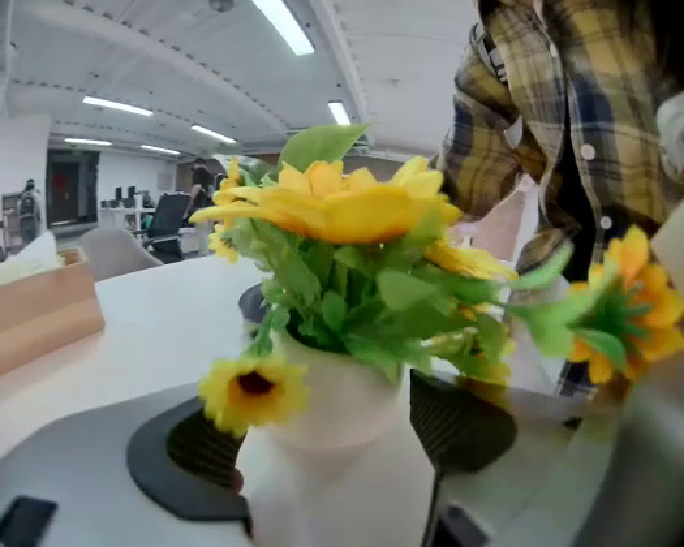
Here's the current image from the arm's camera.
**Camera-to-point at (292, 129) range (metres)? Format: JSON**
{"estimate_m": 3.87}

**Distance of the point at (158, 207) from the lens (metres)? Format: JSON**
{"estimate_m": 1.29}

**Quick sanity check: the point at (280, 115) more than 6m out from the camera? Format: JSON**
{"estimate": false}

**Tell me the distance between the camera and the point at (269, 120). [metres] Format: JSON**
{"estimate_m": 3.24}

